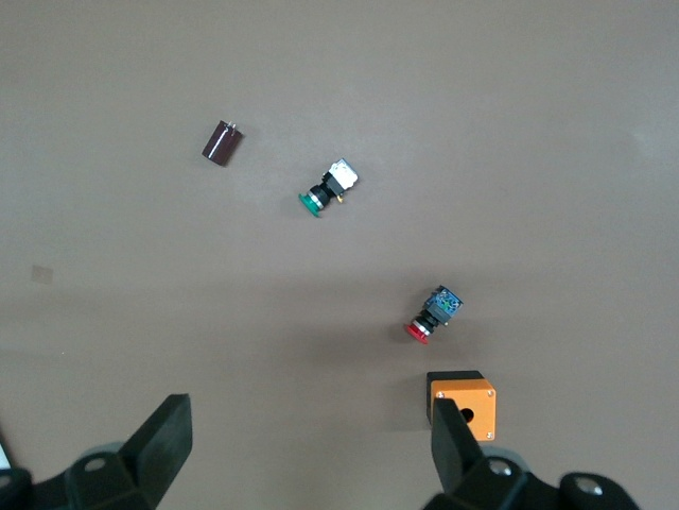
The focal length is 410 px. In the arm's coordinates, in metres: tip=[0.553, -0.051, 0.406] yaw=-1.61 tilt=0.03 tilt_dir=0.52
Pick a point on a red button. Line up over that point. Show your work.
Red button: at (434, 315)
Where the gripper would land: (336, 272)
Error right in the image ~ 0.131 m
Error up in the image ~ -0.056 m
Image right, in the arm's axes = (cos(yaw), sin(yaw)) = (cos(-1.61), sin(-1.61)) = (-0.039, -0.999)
Image up, in the arm's axes = (-sin(yaw), cos(yaw)) = (0.999, -0.039)
Move = error right * image right + error up * image up = 0.131 * (-0.039, -0.999) + (-0.056) * (0.999, -0.039) = (-0.061, -0.129) m
Target = tip + move = (0.553, -0.051) + (-0.061, -0.129) = (0.492, -0.180) m
Length of the move = sqrt((-0.061)**2 + (-0.129)**2) = 0.143 m
Already lined up (within 0.02 m)? 0.143 >= 0.02, so no
